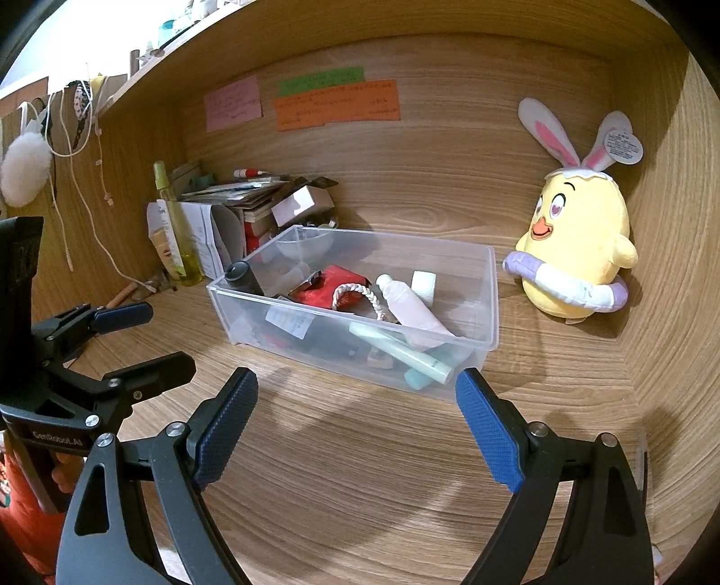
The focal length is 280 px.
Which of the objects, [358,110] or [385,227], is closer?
[358,110]

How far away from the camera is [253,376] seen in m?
0.110

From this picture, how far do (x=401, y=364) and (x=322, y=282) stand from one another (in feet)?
0.537

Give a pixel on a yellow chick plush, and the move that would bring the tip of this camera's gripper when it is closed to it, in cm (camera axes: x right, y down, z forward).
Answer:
(581, 252), offset (22.0, -8.2, 7.3)

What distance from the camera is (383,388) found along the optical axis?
0.233 m

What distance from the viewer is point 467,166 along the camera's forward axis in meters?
0.338

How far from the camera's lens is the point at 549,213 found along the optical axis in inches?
9.34

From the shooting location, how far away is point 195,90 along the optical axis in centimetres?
36.7

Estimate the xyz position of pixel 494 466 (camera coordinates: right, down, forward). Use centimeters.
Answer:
(4.5, 5.4, 6.9)

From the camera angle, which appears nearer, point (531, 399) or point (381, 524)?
point (381, 524)

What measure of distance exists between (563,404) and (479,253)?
18.5 cm

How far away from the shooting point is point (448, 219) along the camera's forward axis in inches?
15.44

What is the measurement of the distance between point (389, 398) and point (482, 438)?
14.6 centimetres

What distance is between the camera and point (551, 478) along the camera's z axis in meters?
0.048

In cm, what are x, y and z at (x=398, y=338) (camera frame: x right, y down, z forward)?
(3.1, 2.7, 19.0)

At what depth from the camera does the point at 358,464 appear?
17.6cm

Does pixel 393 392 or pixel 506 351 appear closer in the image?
pixel 393 392

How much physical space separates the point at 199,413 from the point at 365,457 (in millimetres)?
142
